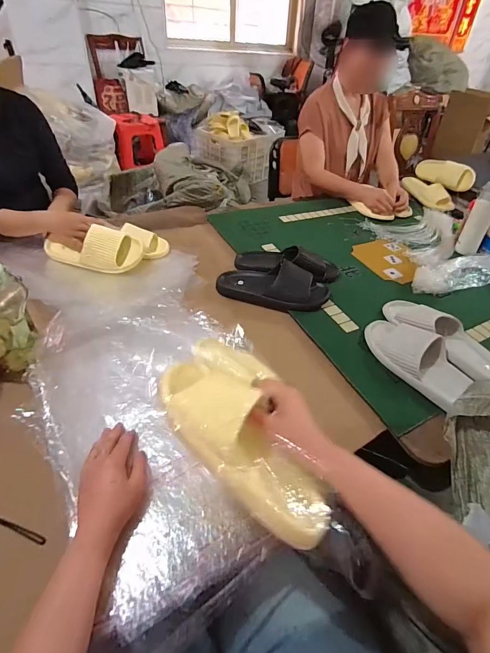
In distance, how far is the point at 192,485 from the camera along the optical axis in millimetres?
549

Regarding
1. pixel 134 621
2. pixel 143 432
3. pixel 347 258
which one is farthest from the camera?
pixel 347 258

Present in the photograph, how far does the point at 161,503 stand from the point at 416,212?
1.323 m

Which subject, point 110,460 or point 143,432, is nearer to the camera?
point 110,460

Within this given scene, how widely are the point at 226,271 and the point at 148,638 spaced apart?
68.5 cm

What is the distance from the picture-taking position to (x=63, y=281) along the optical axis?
866mm

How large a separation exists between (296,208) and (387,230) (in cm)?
33.1

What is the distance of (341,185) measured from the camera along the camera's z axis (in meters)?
1.312

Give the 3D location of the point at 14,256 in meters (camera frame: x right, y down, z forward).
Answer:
(-0.578, -0.187, 0.944)

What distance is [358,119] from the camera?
132.5cm

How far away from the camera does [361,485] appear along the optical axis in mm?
406

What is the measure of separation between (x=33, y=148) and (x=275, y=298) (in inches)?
36.23

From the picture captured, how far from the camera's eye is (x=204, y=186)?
46.38 inches

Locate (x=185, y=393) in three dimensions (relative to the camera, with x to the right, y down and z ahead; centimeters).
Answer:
(-6.7, 7.5, 43.9)

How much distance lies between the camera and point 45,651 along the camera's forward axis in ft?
1.298

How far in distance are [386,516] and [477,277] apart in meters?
0.854

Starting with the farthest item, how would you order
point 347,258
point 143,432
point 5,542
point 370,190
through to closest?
point 370,190 → point 347,258 → point 143,432 → point 5,542

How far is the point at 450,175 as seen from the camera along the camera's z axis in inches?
52.90

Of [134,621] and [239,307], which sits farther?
[239,307]

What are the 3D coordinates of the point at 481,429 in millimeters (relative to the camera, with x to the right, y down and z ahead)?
(332, 141, 492)

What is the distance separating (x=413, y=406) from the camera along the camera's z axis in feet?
2.150

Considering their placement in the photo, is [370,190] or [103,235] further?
[370,190]

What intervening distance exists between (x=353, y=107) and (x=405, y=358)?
1.122 metres
